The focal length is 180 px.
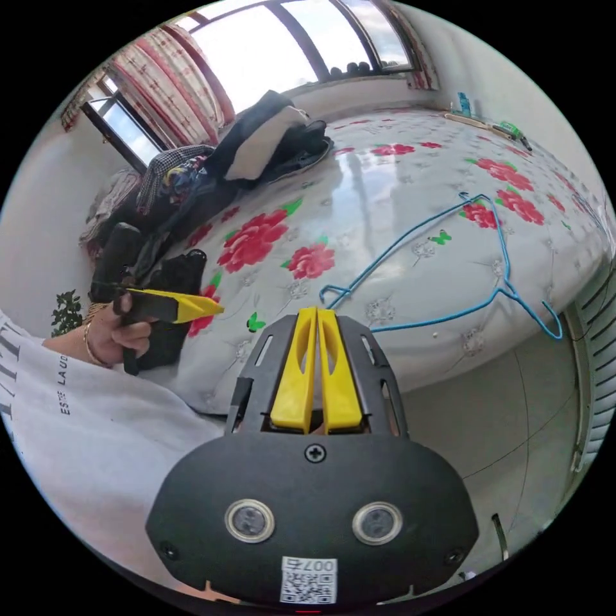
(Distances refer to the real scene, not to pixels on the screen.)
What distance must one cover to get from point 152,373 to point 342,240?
58.6cm

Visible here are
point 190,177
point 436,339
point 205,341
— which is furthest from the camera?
point 190,177

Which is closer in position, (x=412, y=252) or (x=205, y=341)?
(x=412, y=252)

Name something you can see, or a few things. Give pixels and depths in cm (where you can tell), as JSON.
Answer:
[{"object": "thin blue wire hanger", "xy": [449, 256]}, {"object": "red-flowered white bedspread", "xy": [385, 173], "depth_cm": 38.5}]

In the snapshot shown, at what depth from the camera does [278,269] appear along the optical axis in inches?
13.49

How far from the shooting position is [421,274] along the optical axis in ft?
0.754

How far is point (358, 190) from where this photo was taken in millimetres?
380

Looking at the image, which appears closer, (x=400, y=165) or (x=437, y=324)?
(x=437, y=324)

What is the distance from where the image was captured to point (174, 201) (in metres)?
0.570

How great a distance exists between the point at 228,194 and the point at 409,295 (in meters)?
0.858

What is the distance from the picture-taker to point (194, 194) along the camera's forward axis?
59.5cm

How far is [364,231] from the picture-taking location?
306 millimetres

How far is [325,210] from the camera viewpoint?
382mm

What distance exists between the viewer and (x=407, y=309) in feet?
0.715

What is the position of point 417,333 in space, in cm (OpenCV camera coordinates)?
(13.4, 2.4, 20.1)

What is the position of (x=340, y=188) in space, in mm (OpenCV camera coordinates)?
(83, -332, 411)

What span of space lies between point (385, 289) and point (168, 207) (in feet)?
3.066

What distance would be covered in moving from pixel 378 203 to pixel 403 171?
0.195 metres
